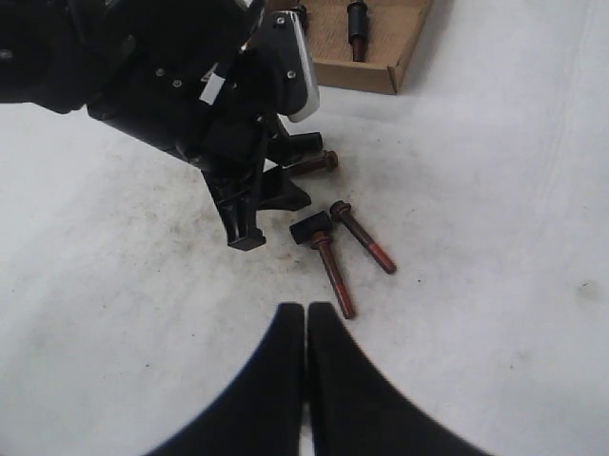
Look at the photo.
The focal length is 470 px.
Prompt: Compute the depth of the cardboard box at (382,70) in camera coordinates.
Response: approx. 40.0cm

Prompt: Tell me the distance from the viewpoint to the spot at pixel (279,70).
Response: approx. 28.7cm

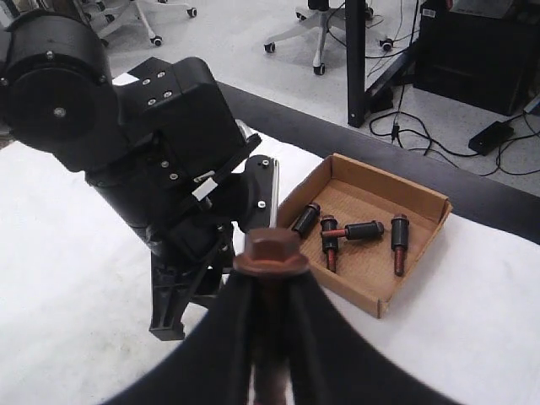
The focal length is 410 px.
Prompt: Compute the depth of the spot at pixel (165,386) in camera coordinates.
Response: approx. 6.3cm

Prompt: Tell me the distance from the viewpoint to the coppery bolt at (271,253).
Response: approx. 10.8cm

